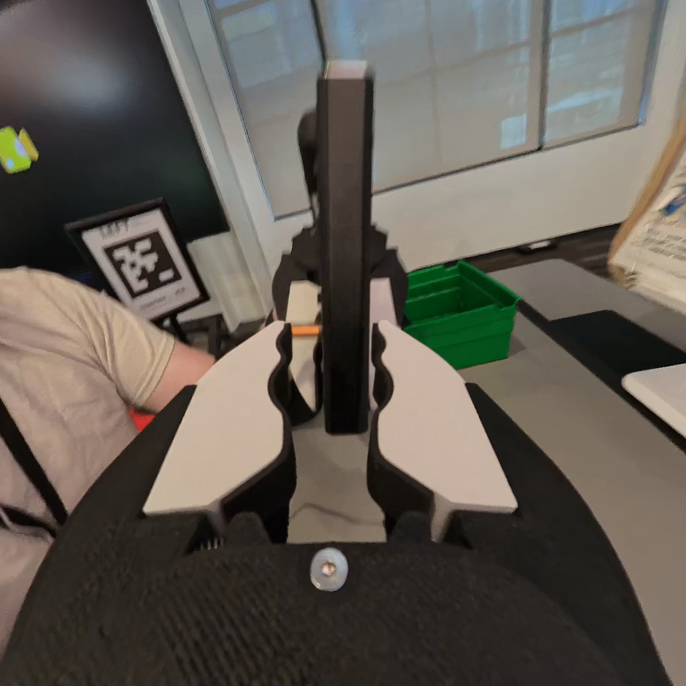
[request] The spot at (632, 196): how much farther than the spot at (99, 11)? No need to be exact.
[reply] 64 in
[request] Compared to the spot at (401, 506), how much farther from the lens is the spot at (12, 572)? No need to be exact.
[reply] 9 in
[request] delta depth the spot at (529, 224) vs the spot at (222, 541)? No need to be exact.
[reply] 109 in
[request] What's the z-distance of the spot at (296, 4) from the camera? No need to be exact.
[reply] 88 in
